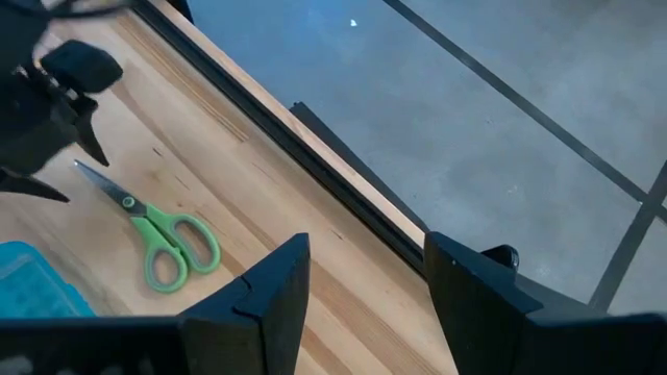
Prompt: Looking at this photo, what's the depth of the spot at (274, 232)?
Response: 15.1 inches

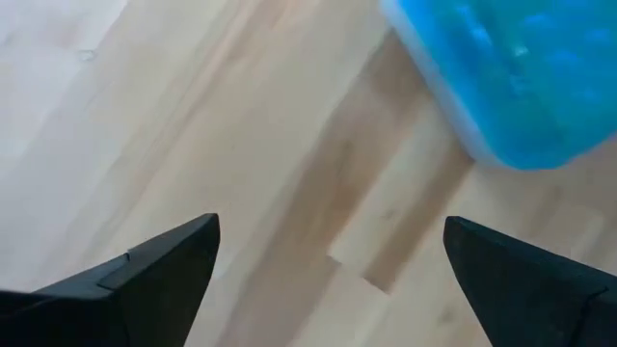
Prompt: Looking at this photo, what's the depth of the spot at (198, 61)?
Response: 6.9 inches

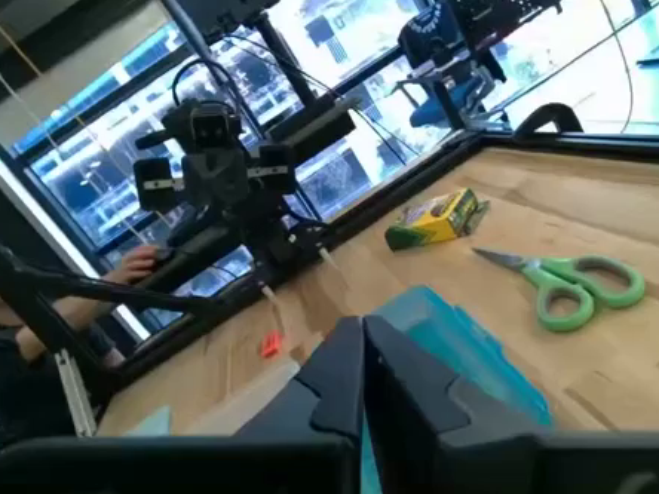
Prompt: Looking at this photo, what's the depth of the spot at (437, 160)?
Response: 33.0 inches

